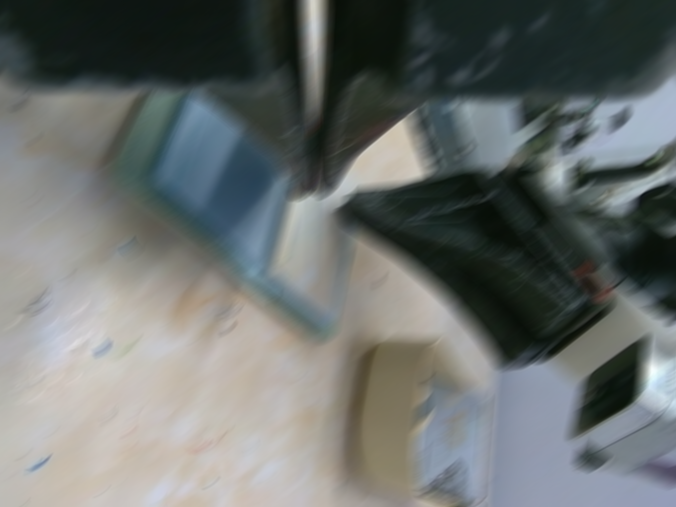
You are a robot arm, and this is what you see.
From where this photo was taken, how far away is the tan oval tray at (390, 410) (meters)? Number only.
0.283

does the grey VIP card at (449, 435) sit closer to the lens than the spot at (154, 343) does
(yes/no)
no

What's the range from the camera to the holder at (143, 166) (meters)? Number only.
0.148

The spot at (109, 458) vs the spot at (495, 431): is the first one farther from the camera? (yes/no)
no

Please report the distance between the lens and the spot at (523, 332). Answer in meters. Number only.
0.239

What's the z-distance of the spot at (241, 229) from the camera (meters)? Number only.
0.190

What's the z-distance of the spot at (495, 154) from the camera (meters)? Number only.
0.821

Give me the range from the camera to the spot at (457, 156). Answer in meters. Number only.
0.563

